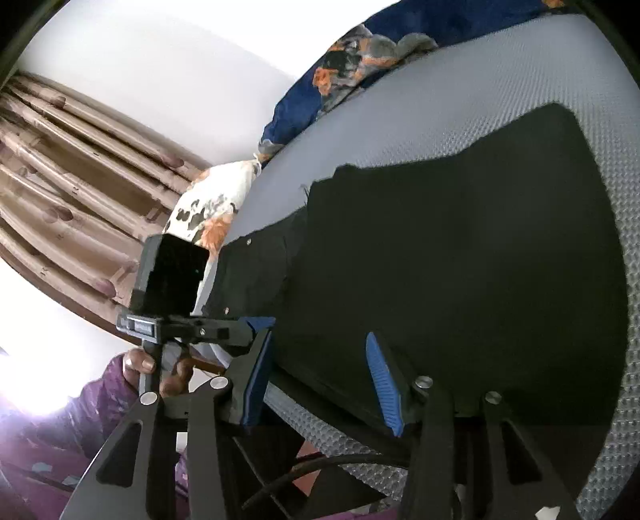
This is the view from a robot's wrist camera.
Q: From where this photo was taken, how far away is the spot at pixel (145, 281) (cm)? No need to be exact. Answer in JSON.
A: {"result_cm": 19}
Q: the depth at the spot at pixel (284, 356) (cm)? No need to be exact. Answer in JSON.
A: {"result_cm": 20}
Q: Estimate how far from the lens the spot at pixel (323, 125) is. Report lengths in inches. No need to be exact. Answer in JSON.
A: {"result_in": 20}
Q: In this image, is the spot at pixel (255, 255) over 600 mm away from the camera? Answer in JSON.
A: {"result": false}
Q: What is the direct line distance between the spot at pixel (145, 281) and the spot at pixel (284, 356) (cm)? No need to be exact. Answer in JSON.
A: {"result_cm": 15}
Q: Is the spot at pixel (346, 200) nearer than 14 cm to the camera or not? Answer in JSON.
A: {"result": false}
